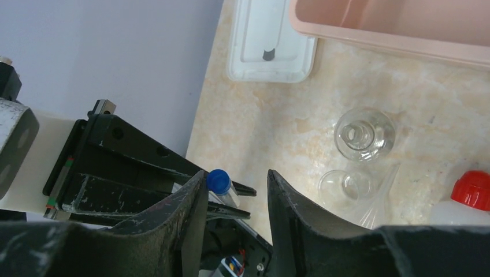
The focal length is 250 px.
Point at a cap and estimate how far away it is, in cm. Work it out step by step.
Position in the image: (470, 193)
Edges: (470, 170), (470, 206)
Size in the image = 206 - 170 = 36 px
Physical size ≈ 3.9 cm
Depth = focal length * physical size / size in the image = 250 * 3.9 / 36 = 27.1 cm
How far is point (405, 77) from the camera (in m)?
0.339
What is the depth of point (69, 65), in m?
0.496
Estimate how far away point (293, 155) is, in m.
0.462
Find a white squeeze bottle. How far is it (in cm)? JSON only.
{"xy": [463, 210], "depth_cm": 26.2}
